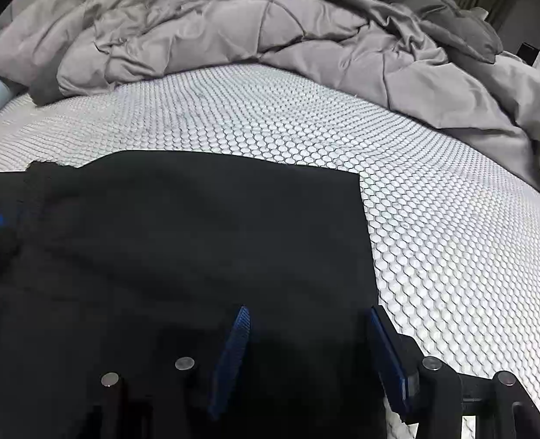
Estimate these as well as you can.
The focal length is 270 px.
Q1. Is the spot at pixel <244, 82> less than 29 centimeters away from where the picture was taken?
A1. Nope.

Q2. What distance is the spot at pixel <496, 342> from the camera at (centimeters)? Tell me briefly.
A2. From where the picture was taken, the spot at pixel <496, 342> is about 12.8 centimeters away.

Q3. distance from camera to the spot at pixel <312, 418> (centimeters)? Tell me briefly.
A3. Along the camera's viewing axis, the spot at pixel <312, 418> is 10.0 centimeters out.

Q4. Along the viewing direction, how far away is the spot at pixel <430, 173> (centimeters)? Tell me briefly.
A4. Relative to the camera, the spot at pixel <430, 173> sits at a depth of 26.0 centimeters.

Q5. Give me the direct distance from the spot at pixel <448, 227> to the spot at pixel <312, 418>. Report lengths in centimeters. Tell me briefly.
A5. distance from the spot at pixel <448, 227> to the spot at pixel <312, 418> is roughly 19.9 centimeters

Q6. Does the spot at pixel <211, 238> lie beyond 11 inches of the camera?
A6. Nope.

